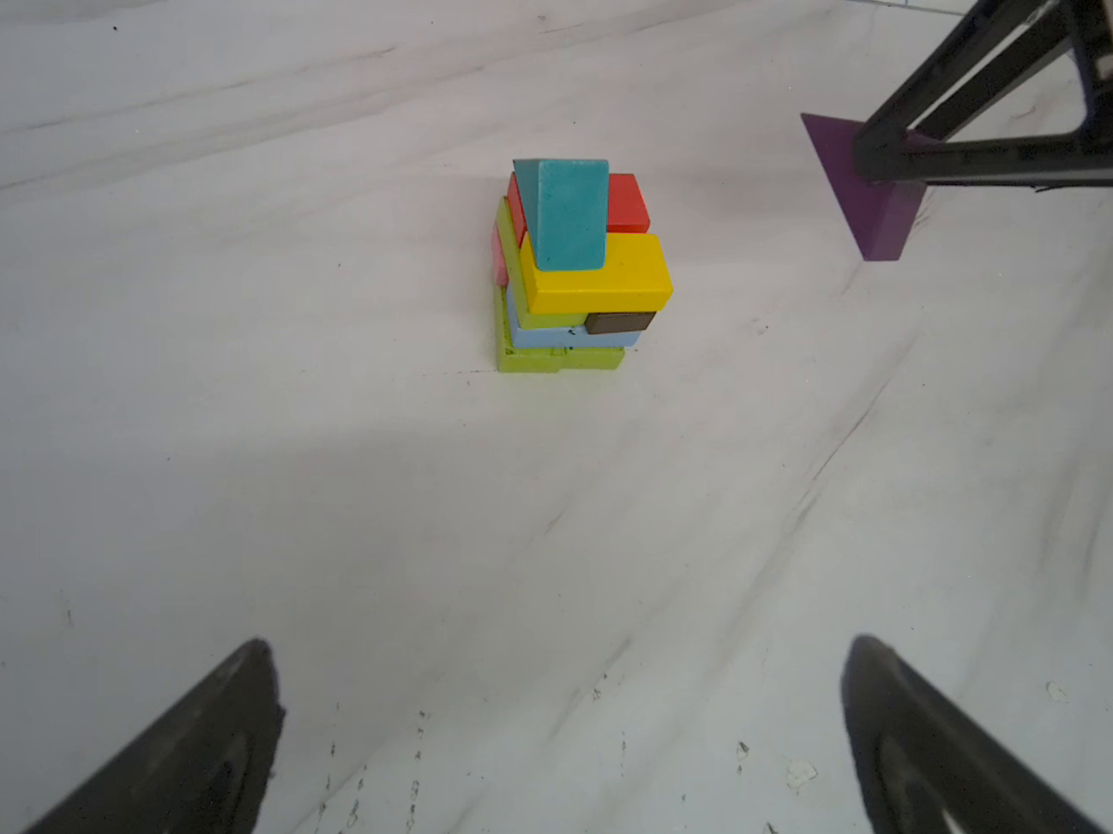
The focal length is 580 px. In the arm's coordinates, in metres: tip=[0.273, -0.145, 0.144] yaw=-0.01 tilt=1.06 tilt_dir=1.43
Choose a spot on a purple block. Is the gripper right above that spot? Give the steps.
Purple block: at (876, 203)
Going straight down, the gripper lands at: (470, 716)
Gap right in the picture ≈ 0.123 m
Gap up in the picture ≈ 0.144 m
Picture right, in the arm's axes = (cos(yaw), sin(yaw)) = (cos(-0.01), sin(-0.01)) = (1.000, -0.010)
Picture up, in the arm's axes = (-sin(yaw), cos(yaw)) = (0.010, 1.000)
Move = gap right · picture right + gap up · picture up = 0.123 · (1.000, -0.010) + 0.144 · (0.010, 1.000) = (0.124, 0.143) m
New position = tip + move = (0.273, -0.145) + (0.124, 0.143) = (0.397, -0.002) m
Distance to move = √(0.124² + 0.143²) = 0.189 m
Lined up (within 0.02 m)? 0.189 ≥ 0.02, so no
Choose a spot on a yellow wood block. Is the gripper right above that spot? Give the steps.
Yellow wood block: at (631, 285)
Going straight down, the gripper lands at: (470, 716)
Gap right in the picture ≈ 0.050 m
Gap up in the picture ≈ 0.143 m
Picture right, in the arm's axes = (cos(yaw), sin(yaw)) = (cos(-0.01), sin(-0.01)) = (1.000, -0.010)
Picture up, in the arm's axes = (-sin(yaw), cos(yaw)) = (0.010, 1.000)
Move = gap right · picture right + gap up · picture up = 0.050 · (1.000, -0.010) + 0.143 · (0.010, 1.000) = (0.051, 0.142) m
New position = tip + move = (0.273, -0.145) + (0.051, 0.142) = (0.324, -0.003) m
Distance to move = √(0.051² + 0.142²) = 0.151 m
Lined up (within 0.02 m)? 0.151 ≥ 0.02, so no
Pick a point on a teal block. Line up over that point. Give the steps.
Teal block: at (562, 185)
Going straight down, the gripper lands at: (470, 716)
Gap right in the picture ≈ 0.014 m
Gap up in the picture ≈ 0.164 m
Picture right, in the arm's axes = (cos(yaw), sin(yaw)) = (cos(-0.01), sin(-0.01)) = (1.000, -0.010)
Picture up, in the arm's axes = (-sin(yaw), cos(yaw)) = (0.010, 1.000)
Move = gap right · picture right + gap up · picture up = 0.014 · (1.000, -0.010) + 0.164 · (0.010, 1.000) = (0.016, 0.164) m
New position = tip + move = (0.273, -0.145) + (0.016, 0.164) = (0.289, 0.019) m
Distance to move = √(0.016² + 0.164²) = 0.165 m
Lined up before the move (within 0.02 m)? 0.165 ≥ 0.02, so no
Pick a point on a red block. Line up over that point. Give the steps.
Red block: at (625, 207)
Going straight down, the gripper lands at: (470, 716)
Gap right in the picture ≈ 0.050 m
Gap up in the picture ≈ 0.185 m
Picture right, in the arm's axes = (cos(yaw), sin(yaw)) = (cos(-0.01), sin(-0.01)) = (1.000, -0.010)
Picture up, in the arm's axes = (-sin(yaw), cos(yaw)) = (0.010, 1.000)
Move = gap right · picture right + gap up · picture up = 0.050 · (1.000, -0.010) + 0.185 · (0.010, 1.000) = (0.052, 0.184) m
New position = tip + move = (0.273, -0.145) + (0.052, 0.184) = (0.325, 0.039) m
Distance to move = √(0.052² + 0.184²) = 0.191 m
Lined up before the move (within 0.02 m)? 0.191 ≥ 0.02, so no
